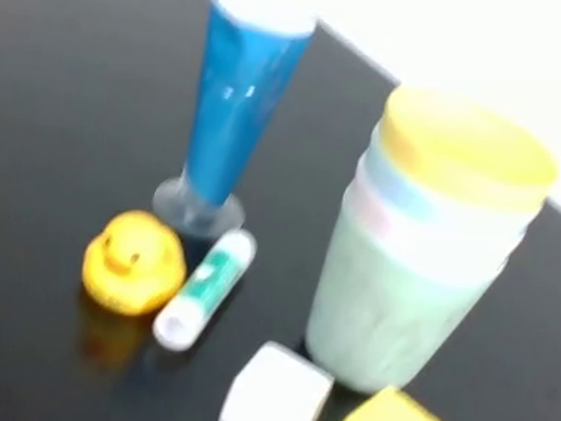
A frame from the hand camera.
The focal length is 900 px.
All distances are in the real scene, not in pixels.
The estimated distance from the point at 51,320 to the point at 229,146 is 12.0 centimeters.
Between the point at 17,48 and the point at 229,146, the one more in the foreground is the point at 229,146.
Depth comparison of the point at 279,219 and the point at 386,17: the farther is the point at 386,17.
The point at 259,186 lies at roughly 51.9 centimeters from the camera.
The point at 342,186 appears at a camera distance of 54.8 centimeters.
The point at 51,320 sits 38.4 centimeters from the camera.
The Euclidean distance from the point at 17,48 to the point at 342,186 measures 21.6 centimeters.
